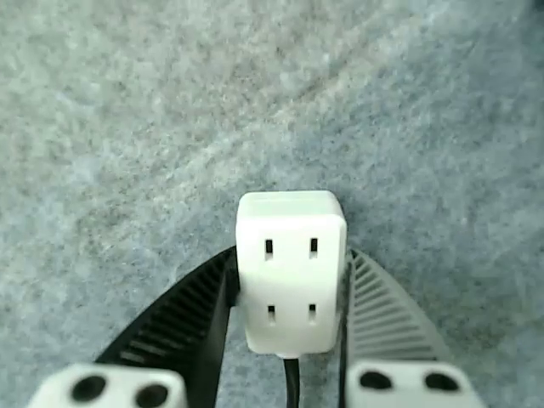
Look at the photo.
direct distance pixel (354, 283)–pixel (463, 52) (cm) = 7.0
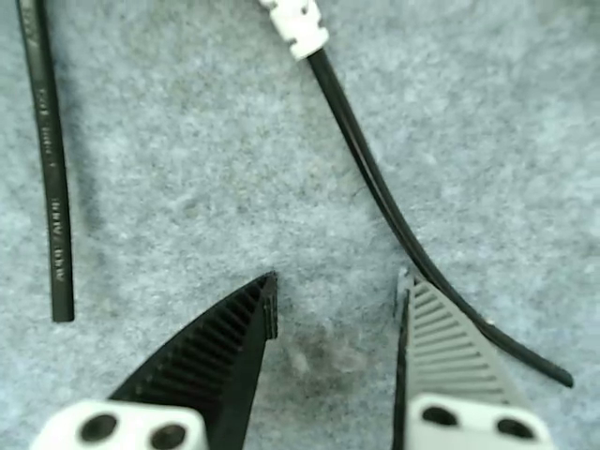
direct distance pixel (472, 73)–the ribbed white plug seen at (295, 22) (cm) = 4.2
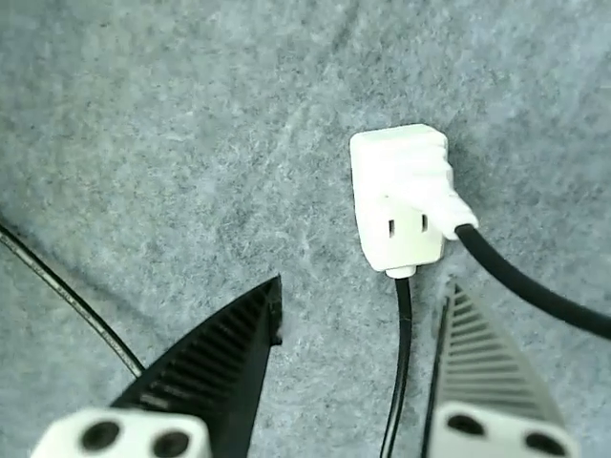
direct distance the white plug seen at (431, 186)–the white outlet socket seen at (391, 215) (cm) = 2.0
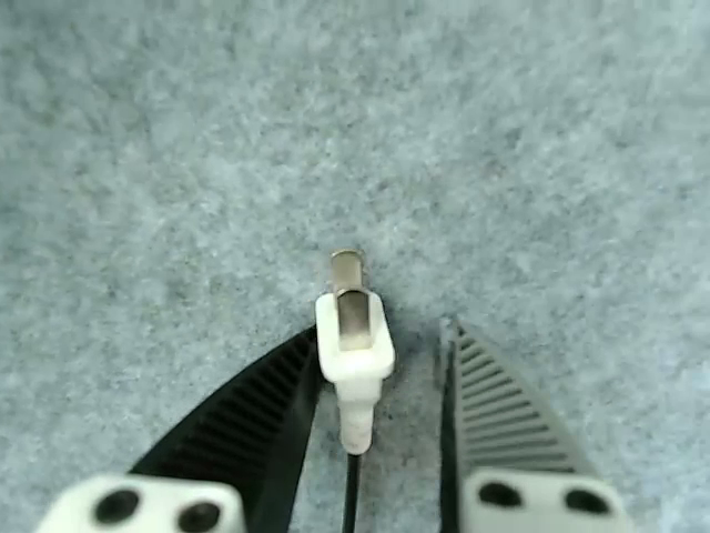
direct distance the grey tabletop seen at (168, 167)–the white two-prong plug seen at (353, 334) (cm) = 5.0
